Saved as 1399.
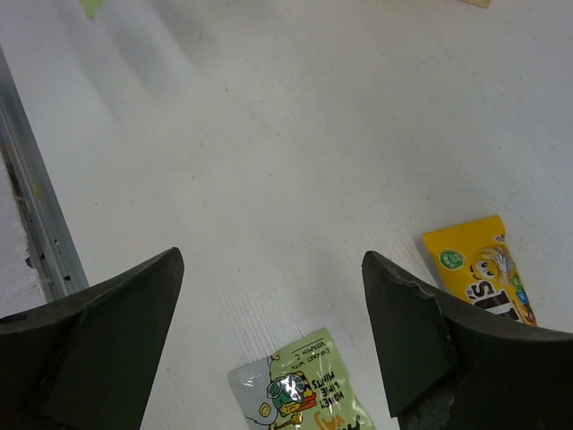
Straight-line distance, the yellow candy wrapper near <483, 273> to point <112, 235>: 31.2 cm.
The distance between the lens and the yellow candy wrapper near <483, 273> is 23.8 cm.
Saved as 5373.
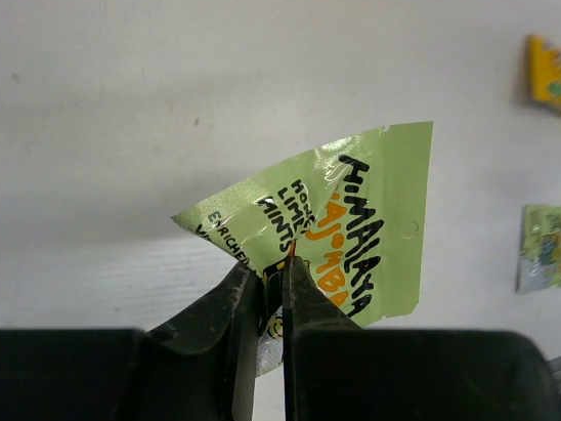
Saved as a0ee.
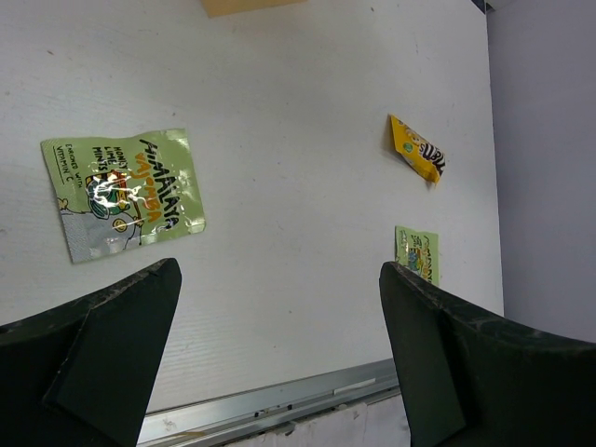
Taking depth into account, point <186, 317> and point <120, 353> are 21.5 cm apart.
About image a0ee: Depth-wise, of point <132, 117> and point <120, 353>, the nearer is point <120, 353>.
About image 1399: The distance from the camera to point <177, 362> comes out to 29.3 cm.
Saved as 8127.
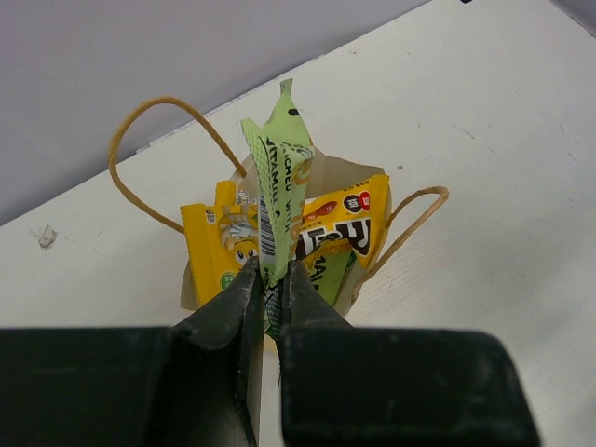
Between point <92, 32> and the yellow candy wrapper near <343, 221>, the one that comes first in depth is the yellow candy wrapper near <343, 221>.
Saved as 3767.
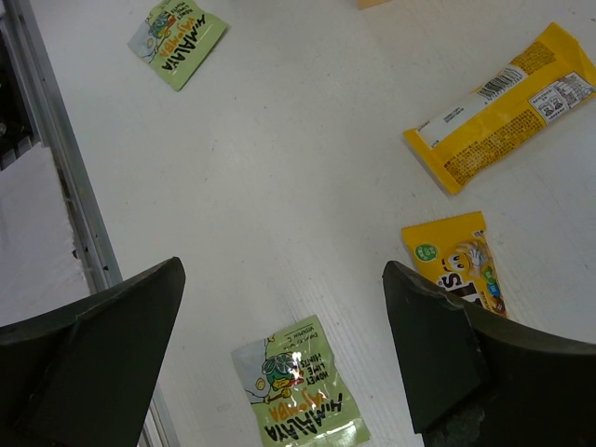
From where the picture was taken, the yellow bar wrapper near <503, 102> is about 27.4 cm away.
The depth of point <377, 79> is 33.2 cm.
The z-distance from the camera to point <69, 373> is 7.6 cm.
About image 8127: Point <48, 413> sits 3.0 cm from the camera.
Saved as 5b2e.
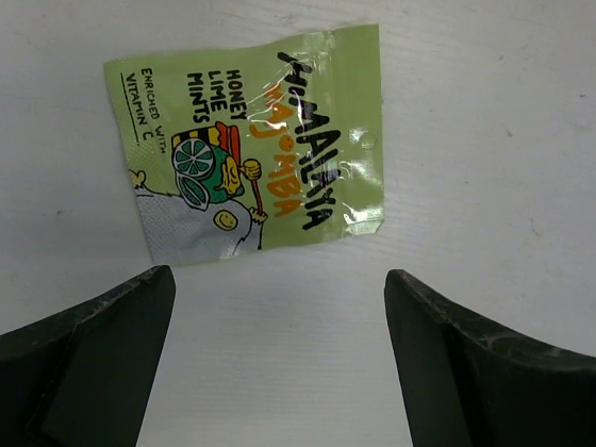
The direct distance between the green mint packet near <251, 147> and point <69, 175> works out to 7.6 cm.
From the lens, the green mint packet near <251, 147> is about 17.1 cm away.
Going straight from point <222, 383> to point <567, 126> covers 21.2 cm.
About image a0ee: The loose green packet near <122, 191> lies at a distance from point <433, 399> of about 25.7 cm.
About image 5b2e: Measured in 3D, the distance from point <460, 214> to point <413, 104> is 6.0 cm.
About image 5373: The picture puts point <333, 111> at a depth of 28.8 cm.
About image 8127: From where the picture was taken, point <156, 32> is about 39.2 cm away.
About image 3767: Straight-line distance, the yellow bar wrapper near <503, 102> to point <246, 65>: 24.6 cm.
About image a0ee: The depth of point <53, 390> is 7.3 cm.
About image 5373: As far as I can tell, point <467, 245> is 35.8 cm from the camera.
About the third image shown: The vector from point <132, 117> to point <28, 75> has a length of 7.0 cm.
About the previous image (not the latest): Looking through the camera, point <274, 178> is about 34.9 cm away.
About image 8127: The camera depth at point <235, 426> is 7.4 cm.
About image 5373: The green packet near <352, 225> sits 15.0 cm from the camera.
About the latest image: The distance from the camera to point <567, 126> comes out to 19.8 cm.
